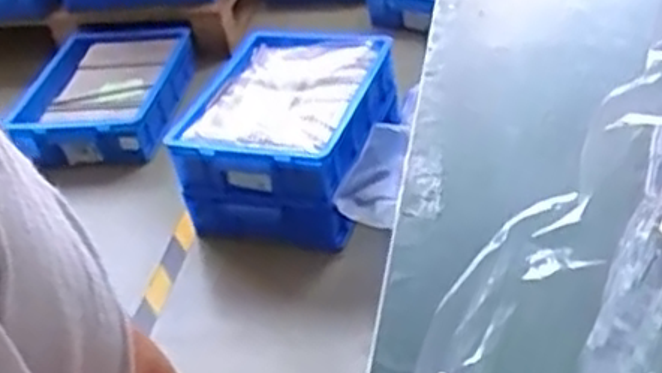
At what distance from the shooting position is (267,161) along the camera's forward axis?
149.9cm

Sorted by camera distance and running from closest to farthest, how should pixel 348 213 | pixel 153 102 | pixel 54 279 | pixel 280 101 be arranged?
pixel 54 279
pixel 348 213
pixel 280 101
pixel 153 102

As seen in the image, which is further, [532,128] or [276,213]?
[276,213]

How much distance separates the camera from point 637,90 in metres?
0.313

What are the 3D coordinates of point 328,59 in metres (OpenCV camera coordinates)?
(-0.004, -0.248, 1.718)

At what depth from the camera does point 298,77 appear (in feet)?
5.578

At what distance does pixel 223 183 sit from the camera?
1565mm

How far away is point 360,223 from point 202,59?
2.985ft

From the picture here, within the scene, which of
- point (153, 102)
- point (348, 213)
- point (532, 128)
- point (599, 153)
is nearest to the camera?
point (599, 153)

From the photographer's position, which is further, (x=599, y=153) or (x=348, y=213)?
(x=348, y=213)

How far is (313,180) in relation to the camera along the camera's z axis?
147.8 centimetres

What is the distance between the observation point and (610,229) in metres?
0.331

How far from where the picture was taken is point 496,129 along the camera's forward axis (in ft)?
1.568

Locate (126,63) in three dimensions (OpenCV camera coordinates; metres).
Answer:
(-0.473, -0.284, 2.057)

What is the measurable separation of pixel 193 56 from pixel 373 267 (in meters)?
0.935

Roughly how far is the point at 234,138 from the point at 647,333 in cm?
134.1

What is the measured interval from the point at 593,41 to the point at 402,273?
0.232m

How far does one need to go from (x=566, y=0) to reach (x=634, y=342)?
0.371 m

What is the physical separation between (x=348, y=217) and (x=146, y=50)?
2.712 feet

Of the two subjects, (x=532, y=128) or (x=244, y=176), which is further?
(x=244, y=176)

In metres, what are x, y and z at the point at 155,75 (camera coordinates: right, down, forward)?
(-0.398, -0.251, 2.012)

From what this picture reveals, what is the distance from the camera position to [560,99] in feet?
1.611

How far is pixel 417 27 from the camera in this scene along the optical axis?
2.175 m
